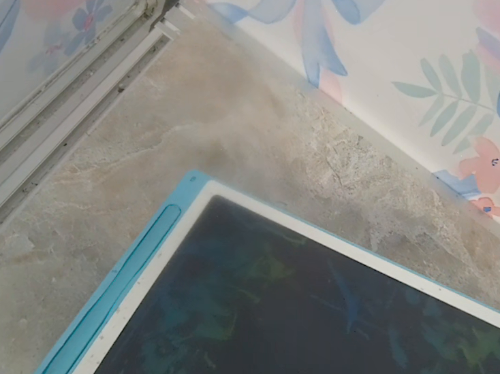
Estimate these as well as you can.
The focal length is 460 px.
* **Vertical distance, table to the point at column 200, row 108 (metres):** 0.00
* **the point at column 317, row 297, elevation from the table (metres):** 0.09
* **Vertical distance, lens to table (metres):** 0.31
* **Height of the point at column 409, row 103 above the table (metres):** 0.03
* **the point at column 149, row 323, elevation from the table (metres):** 0.08
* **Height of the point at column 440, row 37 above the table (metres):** 0.10
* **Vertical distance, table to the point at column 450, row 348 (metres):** 0.11
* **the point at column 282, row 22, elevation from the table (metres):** 0.02
